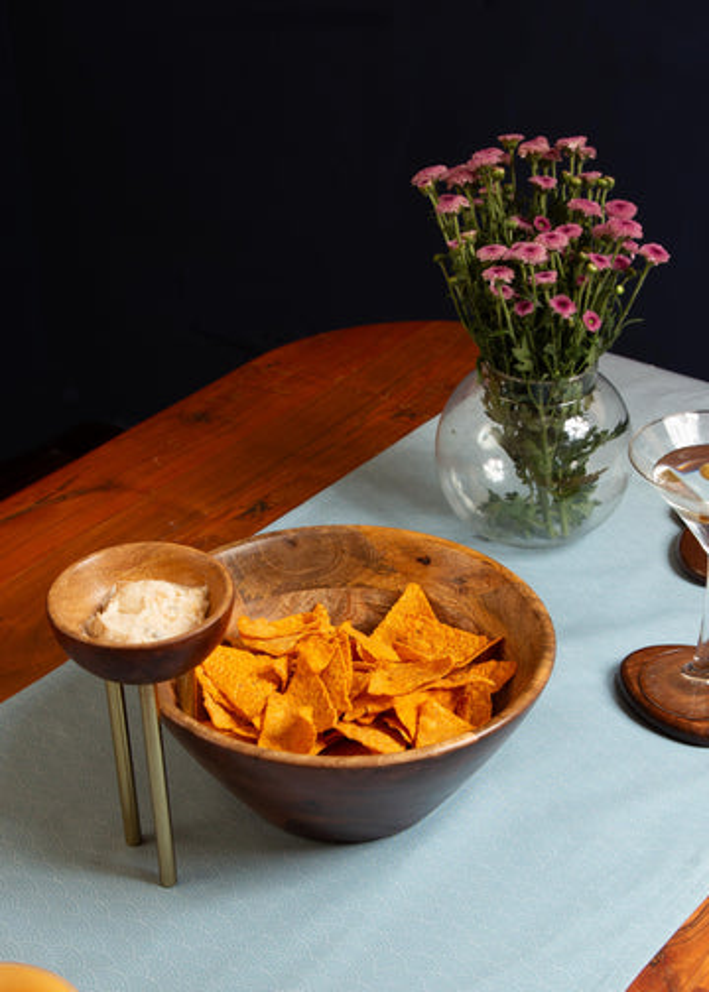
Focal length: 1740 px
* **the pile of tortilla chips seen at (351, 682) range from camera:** 130.2 centimeters
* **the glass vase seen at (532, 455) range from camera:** 157.3 centimeters
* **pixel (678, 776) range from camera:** 136.4 centimeters
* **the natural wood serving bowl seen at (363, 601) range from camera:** 145.0 centimeters
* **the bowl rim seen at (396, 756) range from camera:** 117.0 centimeters
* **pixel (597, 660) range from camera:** 149.1 centimeters
